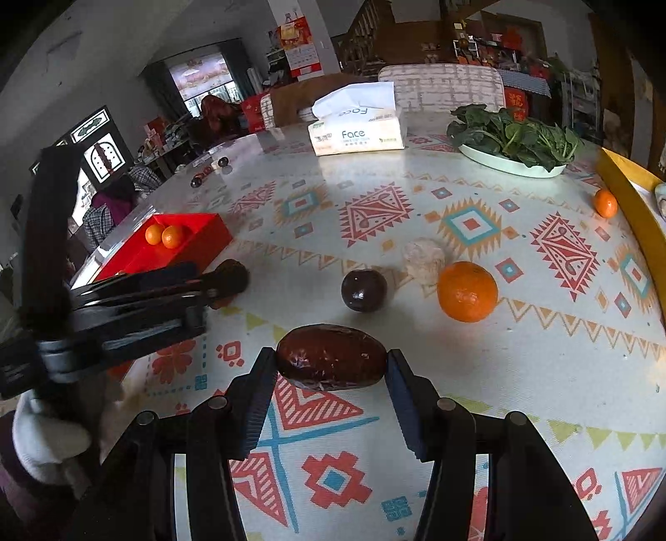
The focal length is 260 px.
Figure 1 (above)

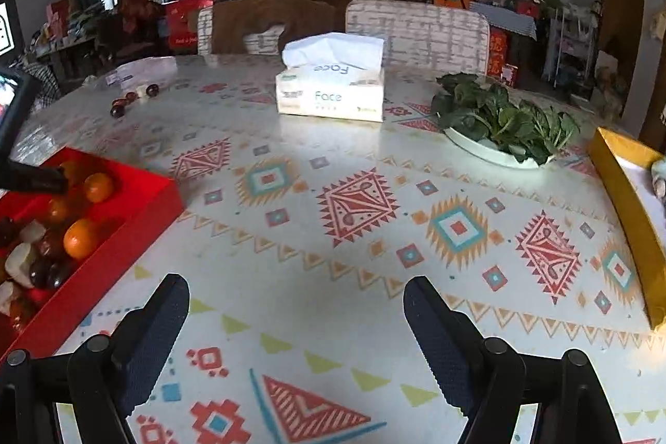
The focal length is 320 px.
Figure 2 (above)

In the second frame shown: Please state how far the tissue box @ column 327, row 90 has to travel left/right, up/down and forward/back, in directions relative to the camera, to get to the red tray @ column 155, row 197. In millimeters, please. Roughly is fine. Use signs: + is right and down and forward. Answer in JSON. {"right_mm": -157, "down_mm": 132, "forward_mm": -136}
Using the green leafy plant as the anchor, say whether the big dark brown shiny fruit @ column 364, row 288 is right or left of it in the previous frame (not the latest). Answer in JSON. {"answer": "left"}
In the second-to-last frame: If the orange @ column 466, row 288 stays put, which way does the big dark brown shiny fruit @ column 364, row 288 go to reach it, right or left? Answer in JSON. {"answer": "right"}
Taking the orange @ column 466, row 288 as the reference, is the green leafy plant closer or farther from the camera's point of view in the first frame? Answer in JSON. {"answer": "farther"}
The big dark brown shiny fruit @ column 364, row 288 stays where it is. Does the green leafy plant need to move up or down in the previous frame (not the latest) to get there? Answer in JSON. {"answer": "down"}
